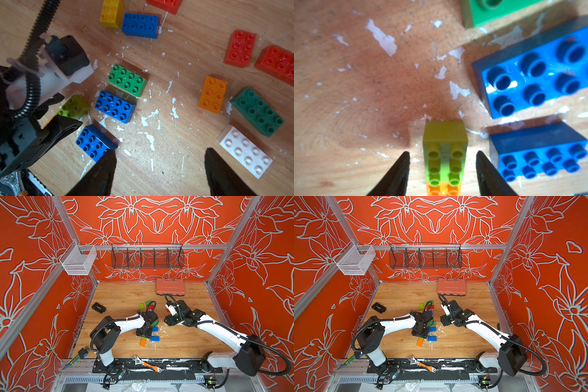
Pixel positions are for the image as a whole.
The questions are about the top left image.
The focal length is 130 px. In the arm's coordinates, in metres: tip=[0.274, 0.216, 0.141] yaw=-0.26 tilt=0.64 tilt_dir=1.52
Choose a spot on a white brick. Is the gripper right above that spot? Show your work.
White brick: at (244, 150)
Spot straight below the gripper: (173, 127)
Offset right in the image ≈ 0.102 m
Offset up in the image ≈ -0.024 m
Image right, in the arm's axes = (cos(yaw), sin(yaw)) = (cos(-0.26), sin(-0.26)) = (0.966, -0.257)
Image up, in the arm's axes = (-sin(yaw), cos(yaw)) = (0.257, 0.966)
Move = offset right × image right + offset up × image up = 0.102 × (0.966, -0.257) + (-0.024) × (0.257, 0.966) = (0.092, -0.049) m
Target = tip + move = (0.274, 0.216) + (0.092, -0.049) = (0.366, 0.167) m
Distance to move = √(0.092² + (-0.049)²) = 0.104 m
Lined up (within 0.02 m)? 0.104 ≥ 0.02, so no
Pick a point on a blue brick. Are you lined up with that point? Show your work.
Blue brick: at (95, 142)
Spot straight below the gripper: (173, 127)
Offset right in the image ≈ -0.132 m
Offset up in the image ≈ -0.025 m
Image right, in the arm's axes = (cos(yaw), sin(yaw)) = (cos(-0.26), sin(-0.26)) = (0.966, -0.257)
Image up, in the arm's axes = (-sin(yaw), cos(yaw)) = (0.257, 0.966)
Move = offset right × image right + offset up × image up = -0.132 × (0.966, -0.257) + (-0.025) × (0.257, 0.966) = (-0.134, 0.010) m
Target = tip + move = (0.274, 0.216) + (-0.134, 0.010) = (0.140, 0.226) m
Distance to move = √((-0.134)² + 0.010²) = 0.134 m
Lined up (within 0.02 m)? 0.134 ≥ 0.02, so no
